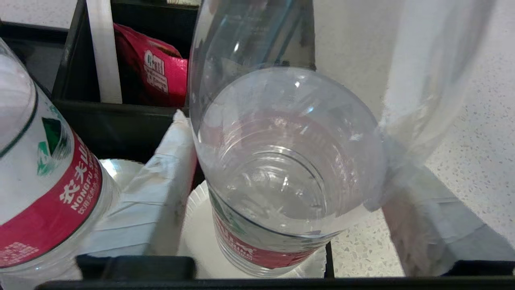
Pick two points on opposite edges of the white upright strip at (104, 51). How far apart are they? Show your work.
Physical span ~ 1.4 cm
Edge pixels: (94, 53), (115, 50)
Apparent span = sqrt((115 - 94)**2 + (53 - 50)**2) = 21 px
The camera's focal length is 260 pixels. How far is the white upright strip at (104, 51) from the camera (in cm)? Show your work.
Depth = focal length * physical span / apparent span = 260 * 1.4 / 21 = 17.3 cm
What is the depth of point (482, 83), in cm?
32.5
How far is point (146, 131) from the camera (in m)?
0.17
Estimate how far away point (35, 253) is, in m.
0.11
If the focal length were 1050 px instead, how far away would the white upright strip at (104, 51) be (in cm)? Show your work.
Depth = focal length * physical span / apparent span = 1050 * 1.4 / 21 = 70.0 cm
